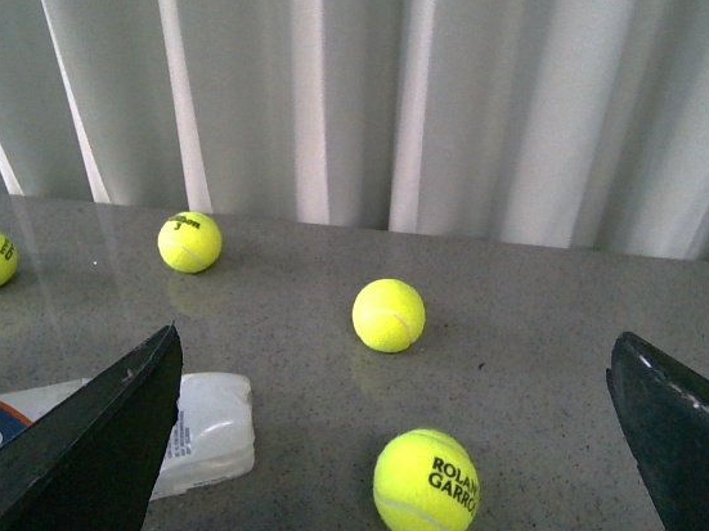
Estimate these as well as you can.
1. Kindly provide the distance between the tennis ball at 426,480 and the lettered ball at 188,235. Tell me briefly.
~36.2 cm
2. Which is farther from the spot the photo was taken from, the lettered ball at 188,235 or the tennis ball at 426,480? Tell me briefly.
That would be the lettered ball.
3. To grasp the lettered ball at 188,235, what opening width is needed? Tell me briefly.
Maybe 6.7 cm.
